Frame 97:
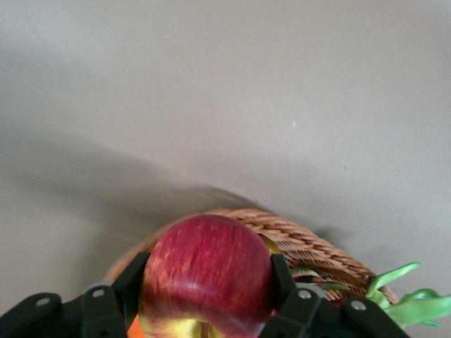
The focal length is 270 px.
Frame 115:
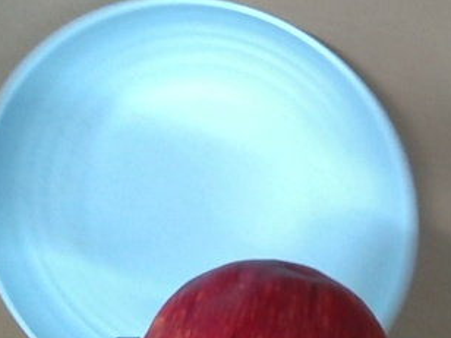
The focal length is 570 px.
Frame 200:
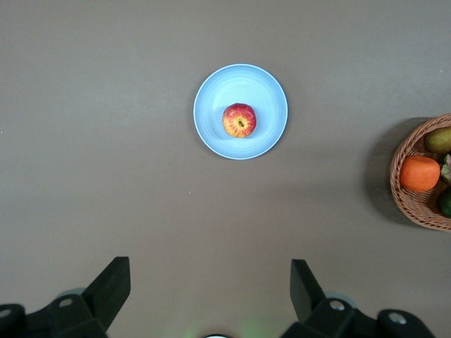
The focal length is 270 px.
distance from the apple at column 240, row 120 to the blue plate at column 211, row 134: 0.09 m.
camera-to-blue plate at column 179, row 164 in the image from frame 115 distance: 0.28 m.
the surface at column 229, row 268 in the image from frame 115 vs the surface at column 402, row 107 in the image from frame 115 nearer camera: The surface at column 229, row 268 in the image from frame 115.
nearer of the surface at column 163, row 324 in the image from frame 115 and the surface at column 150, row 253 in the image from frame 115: The surface at column 163, row 324 in the image from frame 115.
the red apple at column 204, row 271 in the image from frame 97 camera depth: 0.12 m.
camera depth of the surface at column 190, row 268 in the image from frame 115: 0.28 m.
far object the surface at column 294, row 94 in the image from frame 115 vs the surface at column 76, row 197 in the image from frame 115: The surface at column 76, row 197 in the image from frame 115.
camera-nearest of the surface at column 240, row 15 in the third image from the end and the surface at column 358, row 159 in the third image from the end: The surface at column 240, row 15 in the third image from the end.
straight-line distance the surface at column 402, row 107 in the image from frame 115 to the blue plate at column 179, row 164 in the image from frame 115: 0.11 m.
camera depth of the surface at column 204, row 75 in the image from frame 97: 0.26 m.
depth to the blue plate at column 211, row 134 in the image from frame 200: 0.60 m.
